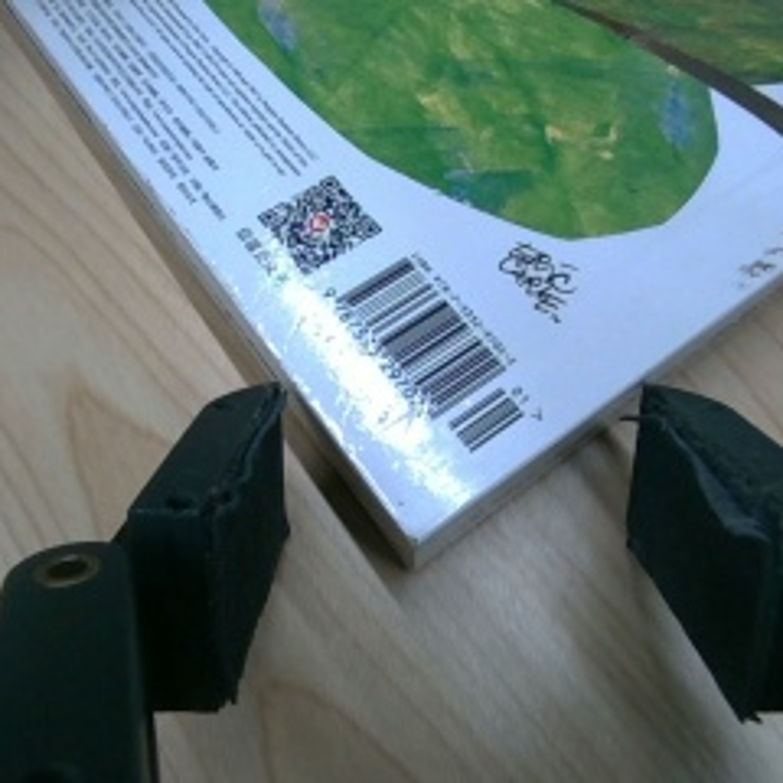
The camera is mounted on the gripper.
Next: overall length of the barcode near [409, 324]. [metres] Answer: Roughly 0.021 m at its longest.
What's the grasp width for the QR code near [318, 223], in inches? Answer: Somewhere near 0.5 in.
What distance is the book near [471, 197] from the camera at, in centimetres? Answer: Looks like 9.9 cm.
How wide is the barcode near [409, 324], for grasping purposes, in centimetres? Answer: 1.1 cm wide.
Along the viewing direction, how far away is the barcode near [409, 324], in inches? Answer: Maybe 3.6 in.
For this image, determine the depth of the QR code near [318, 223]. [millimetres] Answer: 99 mm.
